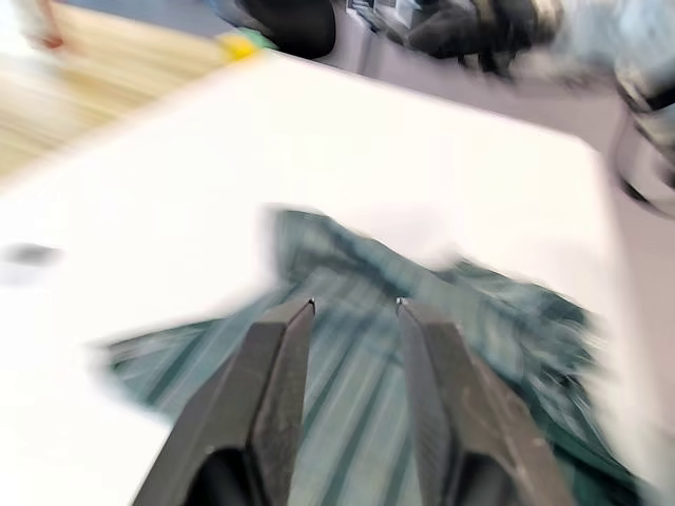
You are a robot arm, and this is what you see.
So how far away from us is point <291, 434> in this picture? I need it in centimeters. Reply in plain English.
Looking through the camera, point <291, 434> is about 7.0 centimeters away.
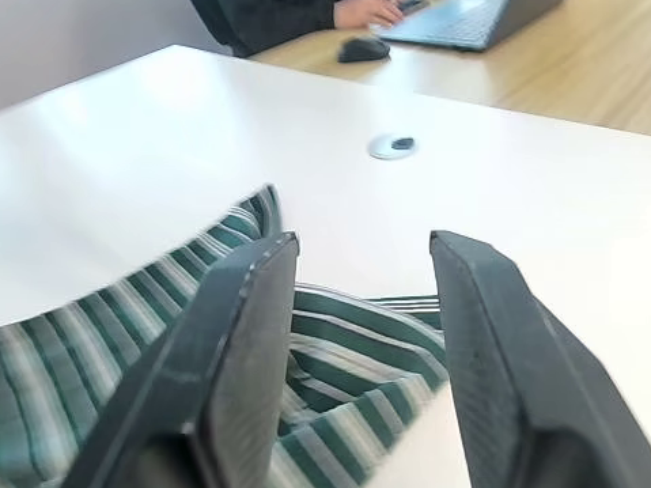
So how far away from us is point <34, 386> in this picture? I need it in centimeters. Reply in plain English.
Looking through the camera, point <34, 386> is about 28.6 centimeters away.
